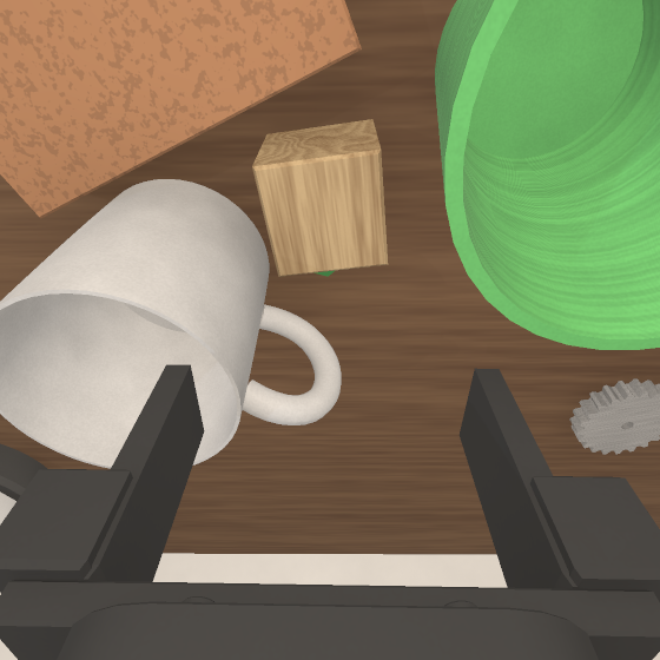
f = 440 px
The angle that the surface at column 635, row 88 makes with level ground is 81 degrees.
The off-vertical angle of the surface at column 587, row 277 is 9 degrees.
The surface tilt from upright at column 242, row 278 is 1 degree.
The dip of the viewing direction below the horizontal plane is 52 degrees.
